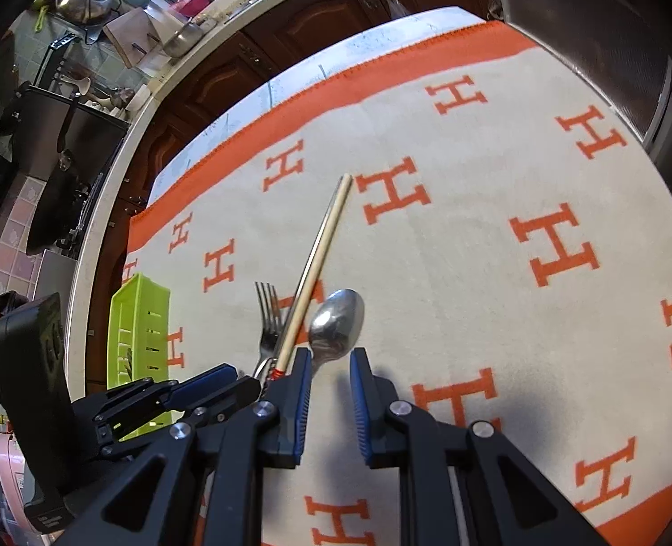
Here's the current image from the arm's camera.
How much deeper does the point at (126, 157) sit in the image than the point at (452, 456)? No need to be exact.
17 inches

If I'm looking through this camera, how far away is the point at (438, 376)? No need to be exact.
5 inches

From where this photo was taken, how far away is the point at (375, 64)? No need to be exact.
10 inches

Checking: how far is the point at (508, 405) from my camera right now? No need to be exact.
4 inches

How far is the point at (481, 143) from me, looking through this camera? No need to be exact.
6 inches

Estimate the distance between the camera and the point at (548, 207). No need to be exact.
5 inches

